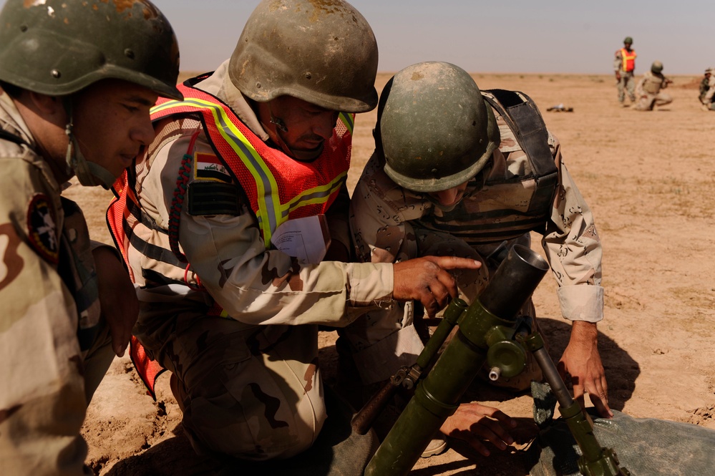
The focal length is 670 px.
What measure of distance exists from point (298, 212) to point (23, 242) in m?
1.49

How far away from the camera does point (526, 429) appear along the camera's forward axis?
3320 millimetres

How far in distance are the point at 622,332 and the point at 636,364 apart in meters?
0.42

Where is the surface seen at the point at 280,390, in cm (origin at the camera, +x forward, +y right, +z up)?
(294, -33, -66)

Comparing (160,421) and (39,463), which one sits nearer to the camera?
(39,463)

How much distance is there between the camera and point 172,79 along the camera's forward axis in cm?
241

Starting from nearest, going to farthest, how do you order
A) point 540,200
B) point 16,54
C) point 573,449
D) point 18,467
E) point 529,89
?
1. point 18,467
2. point 16,54
3. point 573,449
4. point 540,200
5. point 529,89

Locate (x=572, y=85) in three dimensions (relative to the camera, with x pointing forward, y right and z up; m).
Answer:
(33.78, 10.79, 7.63)

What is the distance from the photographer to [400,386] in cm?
268

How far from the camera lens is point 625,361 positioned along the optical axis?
154 inches

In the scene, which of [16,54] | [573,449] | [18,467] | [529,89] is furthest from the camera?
[529,89]

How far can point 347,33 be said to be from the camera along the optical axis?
281cm

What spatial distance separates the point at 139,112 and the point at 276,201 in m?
0.80

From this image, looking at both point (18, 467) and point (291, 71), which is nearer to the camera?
point (18, 467)

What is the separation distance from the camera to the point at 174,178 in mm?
2613

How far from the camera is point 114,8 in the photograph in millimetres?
2205

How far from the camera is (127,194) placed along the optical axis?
2.98 metres

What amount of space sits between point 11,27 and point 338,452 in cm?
204

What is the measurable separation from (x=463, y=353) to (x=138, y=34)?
1519 millimetres

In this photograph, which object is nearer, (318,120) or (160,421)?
(318,120)

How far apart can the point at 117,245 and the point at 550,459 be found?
2207 mm

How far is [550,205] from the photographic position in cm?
328

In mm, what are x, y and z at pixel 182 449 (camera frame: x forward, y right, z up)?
(3209, -834, -1008)
